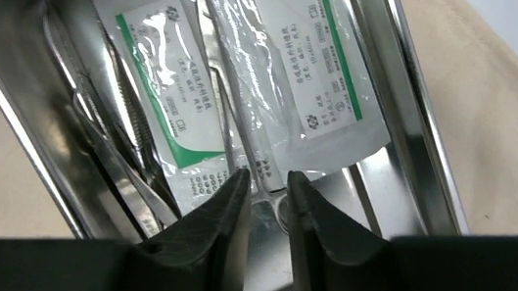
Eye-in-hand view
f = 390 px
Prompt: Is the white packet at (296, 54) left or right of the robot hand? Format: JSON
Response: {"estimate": "right"}

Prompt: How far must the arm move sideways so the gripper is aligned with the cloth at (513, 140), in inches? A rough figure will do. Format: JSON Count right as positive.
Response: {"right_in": 5}

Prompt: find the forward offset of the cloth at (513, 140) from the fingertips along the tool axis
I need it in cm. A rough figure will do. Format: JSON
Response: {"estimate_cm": 4}

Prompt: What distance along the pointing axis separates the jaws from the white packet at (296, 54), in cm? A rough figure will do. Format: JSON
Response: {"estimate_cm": 6}

